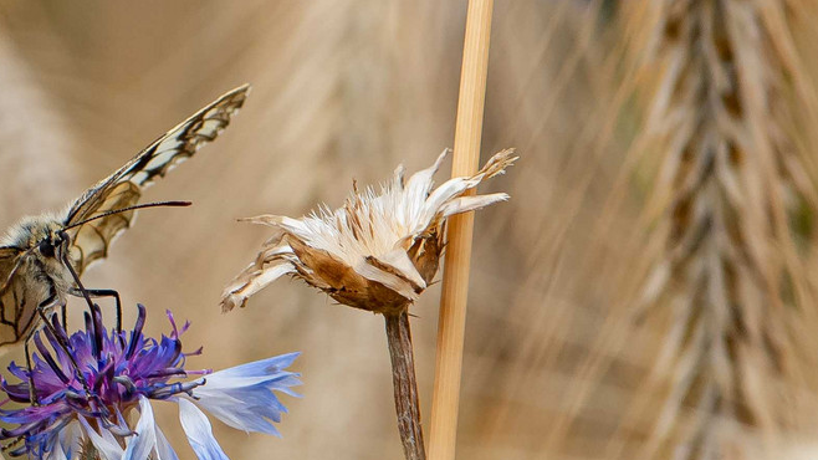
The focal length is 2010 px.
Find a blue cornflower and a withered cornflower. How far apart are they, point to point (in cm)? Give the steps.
Blue cornflower: pixel (122, 429), depth ≈ 15.5 cm
Withered cornflower: pixel (378, 280), depth ≈ 14.2 cm
Offset in the image plane ≈ 2.3 cm
Depth offset = 15.5 - 14.2 = 1.3 cm
Distance = √(offset in the image plane² + depth offset²) = √(2.3² + 1.3²) = 2.6 cm
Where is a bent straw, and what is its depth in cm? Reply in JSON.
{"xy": [474, 134], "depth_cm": 14.7}
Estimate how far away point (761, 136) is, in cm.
19.5
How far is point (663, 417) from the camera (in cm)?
20.4
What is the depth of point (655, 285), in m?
0.203
